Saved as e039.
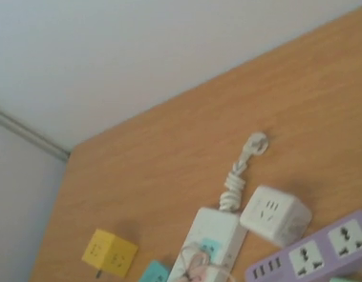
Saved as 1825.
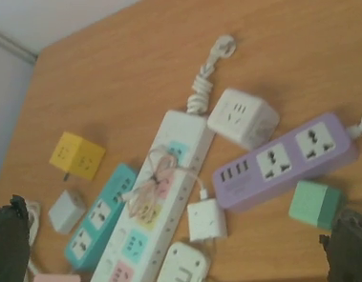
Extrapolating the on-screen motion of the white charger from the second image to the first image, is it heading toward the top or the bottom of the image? the bottom
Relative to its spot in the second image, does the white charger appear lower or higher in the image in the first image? lower
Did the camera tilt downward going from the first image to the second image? yes
